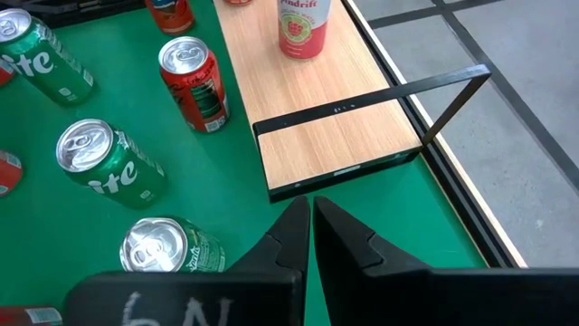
Reading the photo row by row from the top, which of the green Sprite can at pixel column 101, row 158 or the red can at pixel column 169, row 19 would you reach first? -> The red can.
The green Sprite can at pixel column 101, row 158 gets reached by a sideways scan starting at the image centre if the scan goes which way, left or right? -> Left.
To move the red can at pixel column 169, row 19 toward the middle of the image, do I slide it left or right? -> Right.
Pushing the red can at pixel column 169, row 19 leftward: does that bring it nearer the image centre? -> No.
